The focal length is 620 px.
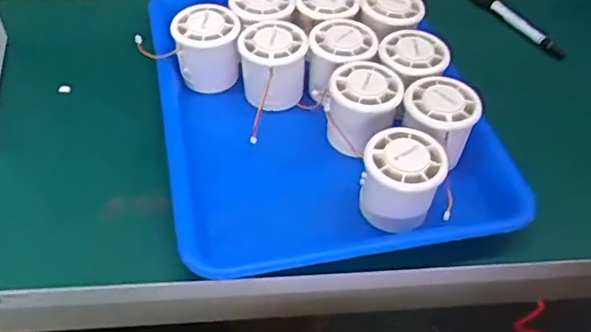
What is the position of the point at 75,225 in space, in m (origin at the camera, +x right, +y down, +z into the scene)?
(-0.172, 0.047, 0.485)

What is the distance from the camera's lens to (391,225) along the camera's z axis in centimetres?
43.9

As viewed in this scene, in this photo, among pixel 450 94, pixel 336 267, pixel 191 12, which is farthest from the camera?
pixel 191 12

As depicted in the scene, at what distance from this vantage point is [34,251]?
0.479 meters

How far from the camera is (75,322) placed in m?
0.448

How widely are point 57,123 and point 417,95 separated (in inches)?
11.77

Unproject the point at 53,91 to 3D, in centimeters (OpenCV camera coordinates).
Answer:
(-21.0, -6.4, 53.6)

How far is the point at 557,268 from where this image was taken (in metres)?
0.441

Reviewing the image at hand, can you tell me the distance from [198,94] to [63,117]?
0.116 meters

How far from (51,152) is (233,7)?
0.195m

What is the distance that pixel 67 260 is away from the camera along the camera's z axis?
48.0 cm

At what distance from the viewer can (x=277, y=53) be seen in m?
0.489

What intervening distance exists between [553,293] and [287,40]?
286mm

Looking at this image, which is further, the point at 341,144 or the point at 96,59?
the point at 96,59

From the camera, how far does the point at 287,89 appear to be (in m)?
0.516

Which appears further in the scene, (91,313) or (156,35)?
(156,35)

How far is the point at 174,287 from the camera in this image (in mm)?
420

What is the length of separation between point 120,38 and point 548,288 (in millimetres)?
424

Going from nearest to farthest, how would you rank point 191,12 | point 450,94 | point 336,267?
point 336,267, point 450,94, point 191,12

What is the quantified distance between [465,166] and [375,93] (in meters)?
0.085

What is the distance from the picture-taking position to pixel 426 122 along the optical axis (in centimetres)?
44.8

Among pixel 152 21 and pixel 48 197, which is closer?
pixel 48 197

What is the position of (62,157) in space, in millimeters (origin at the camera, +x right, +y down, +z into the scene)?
(-192, -7, 510)
